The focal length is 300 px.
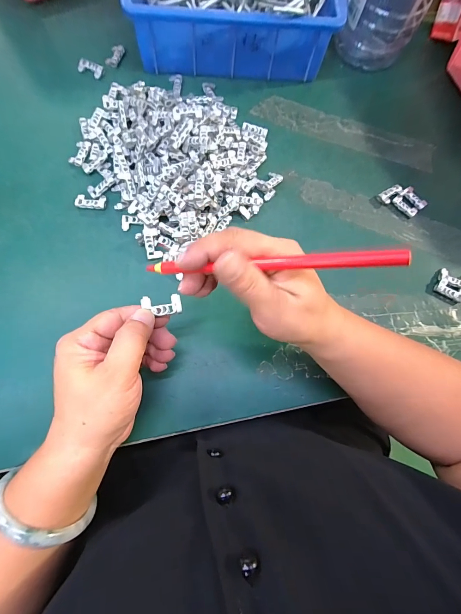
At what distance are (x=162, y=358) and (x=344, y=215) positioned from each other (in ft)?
0.846

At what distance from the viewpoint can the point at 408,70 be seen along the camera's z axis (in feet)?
1.374

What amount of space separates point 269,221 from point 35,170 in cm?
26.6

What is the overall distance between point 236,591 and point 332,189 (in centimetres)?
36.4

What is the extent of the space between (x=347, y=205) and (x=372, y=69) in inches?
8.83

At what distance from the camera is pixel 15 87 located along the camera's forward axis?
0.365 m

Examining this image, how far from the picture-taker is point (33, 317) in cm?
29.1

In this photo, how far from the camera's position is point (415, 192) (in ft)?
1.165

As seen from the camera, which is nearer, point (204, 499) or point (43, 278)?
point (204, 499)

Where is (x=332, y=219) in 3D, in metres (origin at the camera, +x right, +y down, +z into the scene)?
(0.116, -0.099, 0.342)

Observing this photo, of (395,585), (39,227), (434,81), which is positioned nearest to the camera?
(395,585)

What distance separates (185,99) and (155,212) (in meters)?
0.158

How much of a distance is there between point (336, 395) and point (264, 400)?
0.069 m

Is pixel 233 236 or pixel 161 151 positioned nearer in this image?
pixel 233 236

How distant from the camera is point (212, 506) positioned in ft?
0.599

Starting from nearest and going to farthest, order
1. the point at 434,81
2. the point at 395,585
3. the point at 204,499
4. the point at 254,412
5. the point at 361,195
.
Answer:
the point at 395,585, the point at 204,499, the point at 254,412, the point at 361,195, the point at 434,81

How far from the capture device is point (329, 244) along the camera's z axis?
0.332 meters

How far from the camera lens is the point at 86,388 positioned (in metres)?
0.191

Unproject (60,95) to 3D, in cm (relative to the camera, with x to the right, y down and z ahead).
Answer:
(-20.6, -25.6, 36.4)

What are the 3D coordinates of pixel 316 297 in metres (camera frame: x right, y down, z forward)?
(0.057, -0.007, 0.200)

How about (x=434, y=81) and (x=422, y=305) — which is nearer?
(x=422, y=305)

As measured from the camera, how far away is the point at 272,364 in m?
0.295

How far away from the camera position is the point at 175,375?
286mm
